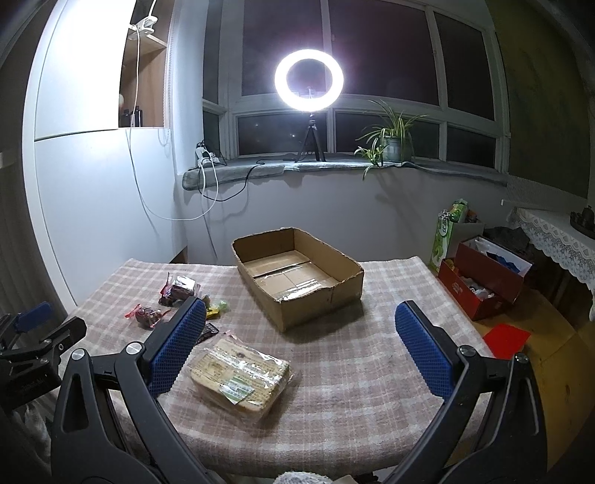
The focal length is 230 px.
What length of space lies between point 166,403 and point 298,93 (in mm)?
961

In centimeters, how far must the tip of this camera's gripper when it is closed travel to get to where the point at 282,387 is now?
15.4

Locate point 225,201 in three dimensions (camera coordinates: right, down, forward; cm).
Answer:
(-28.4, -13.2, 85.8)

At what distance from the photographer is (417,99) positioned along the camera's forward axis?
1.301 m

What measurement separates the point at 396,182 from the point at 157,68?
1.092 m

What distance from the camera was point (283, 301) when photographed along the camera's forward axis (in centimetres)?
29.5

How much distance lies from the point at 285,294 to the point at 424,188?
0.721 metres

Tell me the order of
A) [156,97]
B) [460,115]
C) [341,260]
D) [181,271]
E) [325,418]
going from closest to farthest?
[325,418] < [341,260] < [181,271] < [156,97] < [460,115]

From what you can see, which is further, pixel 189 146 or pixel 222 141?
pixel 222 141

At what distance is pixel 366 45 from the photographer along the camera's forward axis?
1.168 meters

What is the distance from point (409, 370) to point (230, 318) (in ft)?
0.933

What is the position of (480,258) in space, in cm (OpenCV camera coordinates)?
(62.6, 8.2, 60.7)

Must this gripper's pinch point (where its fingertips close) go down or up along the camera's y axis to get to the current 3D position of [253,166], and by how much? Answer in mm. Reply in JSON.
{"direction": "up", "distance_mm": 286}

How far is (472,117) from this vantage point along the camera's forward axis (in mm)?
1268

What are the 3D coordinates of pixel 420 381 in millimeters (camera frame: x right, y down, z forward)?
(152, 183, 213)

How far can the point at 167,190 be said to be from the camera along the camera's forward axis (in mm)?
772

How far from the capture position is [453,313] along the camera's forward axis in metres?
0.313

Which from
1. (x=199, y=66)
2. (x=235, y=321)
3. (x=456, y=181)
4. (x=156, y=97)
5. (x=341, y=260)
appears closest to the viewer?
(x=235, y=321)

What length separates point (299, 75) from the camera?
0.752 meters

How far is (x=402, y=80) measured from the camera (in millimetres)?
1257

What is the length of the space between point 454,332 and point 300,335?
245mm

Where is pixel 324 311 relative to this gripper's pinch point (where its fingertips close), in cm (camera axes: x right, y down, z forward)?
(4.0, 8.5, 21.8)

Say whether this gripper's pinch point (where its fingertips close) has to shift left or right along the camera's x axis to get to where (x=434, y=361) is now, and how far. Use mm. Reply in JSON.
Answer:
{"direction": "right", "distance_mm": 50}

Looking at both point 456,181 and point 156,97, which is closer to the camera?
point 156,97

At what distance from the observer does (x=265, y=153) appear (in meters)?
1.522

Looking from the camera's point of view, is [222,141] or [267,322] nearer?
[267,322]

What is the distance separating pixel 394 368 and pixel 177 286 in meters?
0.373
